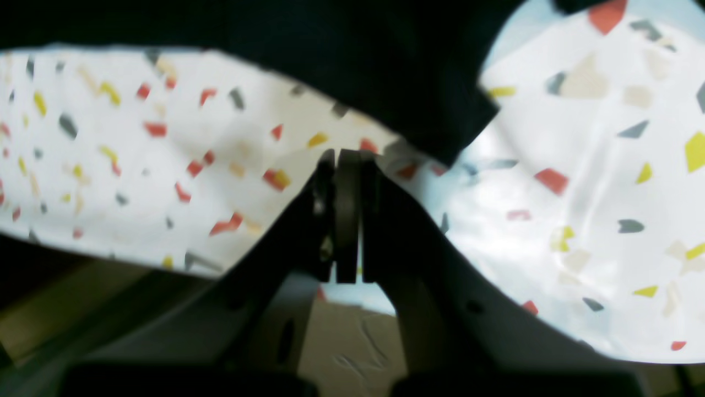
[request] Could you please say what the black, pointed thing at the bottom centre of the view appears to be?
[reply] It appears to be the gripper, with its two fingers close together.
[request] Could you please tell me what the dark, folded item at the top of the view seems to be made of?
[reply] Some kind of fabric
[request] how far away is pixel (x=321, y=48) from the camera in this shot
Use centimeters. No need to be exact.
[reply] 12 cm
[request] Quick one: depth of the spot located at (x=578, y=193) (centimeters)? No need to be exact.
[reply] 12 cm
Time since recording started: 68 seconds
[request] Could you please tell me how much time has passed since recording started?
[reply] 68 seconds
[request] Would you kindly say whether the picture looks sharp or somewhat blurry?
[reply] Somewhat blurry
